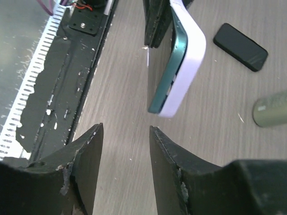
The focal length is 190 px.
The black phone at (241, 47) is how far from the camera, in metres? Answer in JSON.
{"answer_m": 0.536}
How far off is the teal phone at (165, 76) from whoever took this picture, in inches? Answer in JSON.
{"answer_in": 5.4}
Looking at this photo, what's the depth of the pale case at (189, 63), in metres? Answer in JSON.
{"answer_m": 0.125}
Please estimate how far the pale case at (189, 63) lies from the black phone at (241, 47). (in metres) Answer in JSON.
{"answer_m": 0.490}
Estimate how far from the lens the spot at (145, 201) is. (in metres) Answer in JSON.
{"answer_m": 0.398}
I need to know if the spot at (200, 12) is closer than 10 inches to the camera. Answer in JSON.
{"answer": false}
